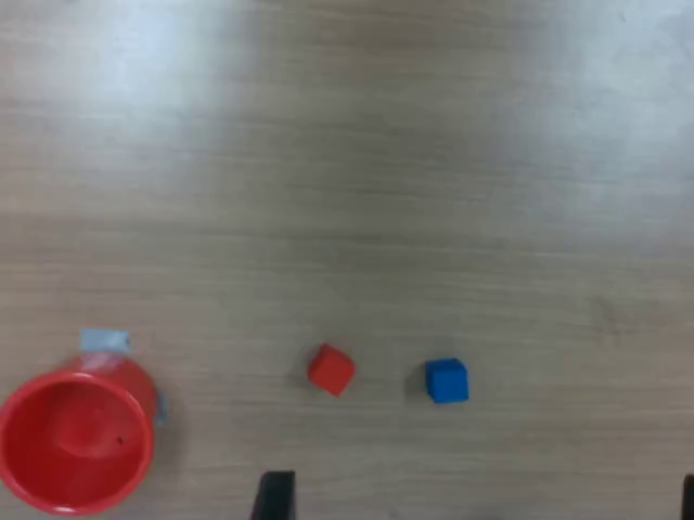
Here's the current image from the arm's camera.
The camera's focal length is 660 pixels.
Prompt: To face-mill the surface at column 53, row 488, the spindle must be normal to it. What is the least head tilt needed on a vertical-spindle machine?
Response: 84 deg

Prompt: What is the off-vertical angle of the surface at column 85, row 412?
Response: 81 deg

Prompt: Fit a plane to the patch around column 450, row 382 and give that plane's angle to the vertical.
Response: 84 deg

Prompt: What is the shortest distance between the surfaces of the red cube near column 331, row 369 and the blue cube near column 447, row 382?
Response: 6 cm

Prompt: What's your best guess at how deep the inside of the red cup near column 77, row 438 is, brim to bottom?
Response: 6 cm

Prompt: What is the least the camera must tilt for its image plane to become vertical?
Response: 78 deg

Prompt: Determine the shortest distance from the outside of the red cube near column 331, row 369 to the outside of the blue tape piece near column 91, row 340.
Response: 13 cm

